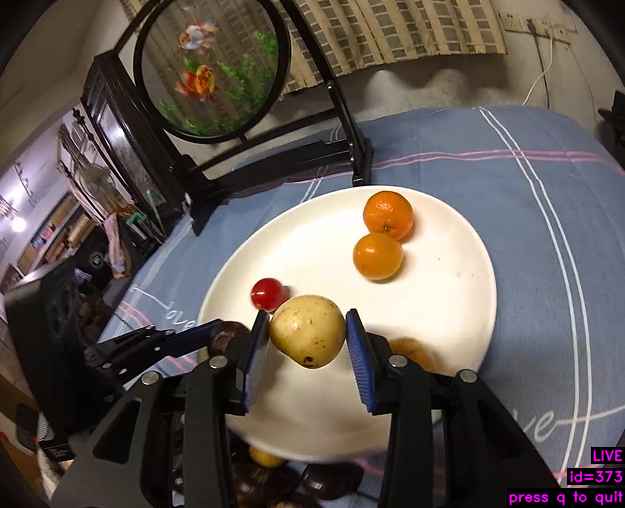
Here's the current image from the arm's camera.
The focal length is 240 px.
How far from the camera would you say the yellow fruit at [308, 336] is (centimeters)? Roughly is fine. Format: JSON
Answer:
{"result_cm": 10}
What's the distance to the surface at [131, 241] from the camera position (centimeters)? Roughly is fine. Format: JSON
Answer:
{"result_cm": 160}
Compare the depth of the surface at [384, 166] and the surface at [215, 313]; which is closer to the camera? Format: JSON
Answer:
{"result": "surface at [215, 313]"}
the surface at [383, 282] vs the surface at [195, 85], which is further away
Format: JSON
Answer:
{"result": "surface at [195, 85]"}
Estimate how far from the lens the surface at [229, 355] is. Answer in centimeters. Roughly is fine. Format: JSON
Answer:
{"result_cm": 8}
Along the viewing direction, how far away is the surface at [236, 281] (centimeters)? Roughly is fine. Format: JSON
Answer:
{"result_cm": 25}
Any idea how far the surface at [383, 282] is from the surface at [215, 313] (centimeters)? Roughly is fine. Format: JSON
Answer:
{"result_cm": 16}
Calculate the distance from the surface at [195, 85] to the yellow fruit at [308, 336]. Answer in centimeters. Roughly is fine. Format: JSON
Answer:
{"result_cm": 40}
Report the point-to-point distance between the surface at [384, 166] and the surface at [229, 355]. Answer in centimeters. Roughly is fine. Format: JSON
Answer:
{"result_cm": 30}
